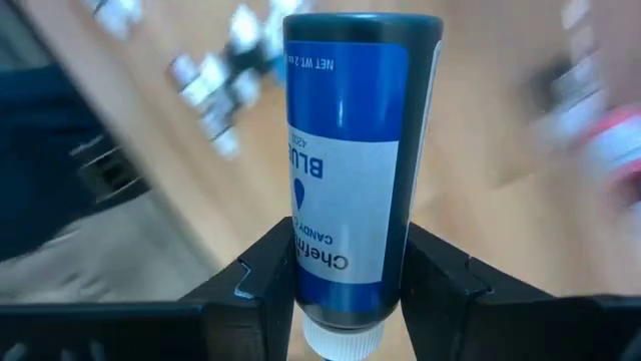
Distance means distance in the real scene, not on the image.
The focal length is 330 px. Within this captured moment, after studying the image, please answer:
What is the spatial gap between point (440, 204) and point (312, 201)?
0.721 ft

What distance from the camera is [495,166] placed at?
23.9 centimetres

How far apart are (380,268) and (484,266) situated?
0.075 feet

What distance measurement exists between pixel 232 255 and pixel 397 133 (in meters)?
0.369

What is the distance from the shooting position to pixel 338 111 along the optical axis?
0.064 metres

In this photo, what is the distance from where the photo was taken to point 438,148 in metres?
0.248

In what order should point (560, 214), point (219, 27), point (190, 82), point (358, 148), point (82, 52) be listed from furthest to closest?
point (82, 52) > point (190, 82) > point (219, 27) > point (560, 214) > point (358, 148)

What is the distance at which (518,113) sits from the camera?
21.6cm

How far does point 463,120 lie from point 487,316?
0.201 metres

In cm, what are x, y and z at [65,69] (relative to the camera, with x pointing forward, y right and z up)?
(35.3, -27.6, 12.0)

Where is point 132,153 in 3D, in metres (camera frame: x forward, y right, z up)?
(0.378, -0.217, 0.030)

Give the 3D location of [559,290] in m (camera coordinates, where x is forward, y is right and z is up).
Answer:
(0.267, 0.198, -0.091)

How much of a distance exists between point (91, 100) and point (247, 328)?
16.16 inches

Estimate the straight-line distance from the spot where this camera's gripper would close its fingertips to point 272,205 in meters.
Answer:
0.235

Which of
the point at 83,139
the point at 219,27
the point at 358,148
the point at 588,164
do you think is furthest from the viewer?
the point at 83,139

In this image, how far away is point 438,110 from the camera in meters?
0.234

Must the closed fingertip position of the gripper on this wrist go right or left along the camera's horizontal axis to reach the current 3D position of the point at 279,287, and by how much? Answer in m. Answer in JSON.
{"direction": "left", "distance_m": 0.019}

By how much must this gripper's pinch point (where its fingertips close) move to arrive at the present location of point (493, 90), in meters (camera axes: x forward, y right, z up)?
(0.106, 0.105, 0.077)

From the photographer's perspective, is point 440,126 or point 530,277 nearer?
point 440,126

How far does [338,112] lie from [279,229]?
4.4cm

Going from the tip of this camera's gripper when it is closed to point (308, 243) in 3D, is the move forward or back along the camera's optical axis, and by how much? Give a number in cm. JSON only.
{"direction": "back", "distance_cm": 3.0}

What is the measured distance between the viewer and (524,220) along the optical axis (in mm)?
250

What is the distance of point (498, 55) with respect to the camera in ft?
0.671

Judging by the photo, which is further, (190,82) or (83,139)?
(83,139)

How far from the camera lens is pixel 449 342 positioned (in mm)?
68

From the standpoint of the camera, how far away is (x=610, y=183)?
216 millimetres

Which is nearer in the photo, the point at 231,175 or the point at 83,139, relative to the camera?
the point at 231,175
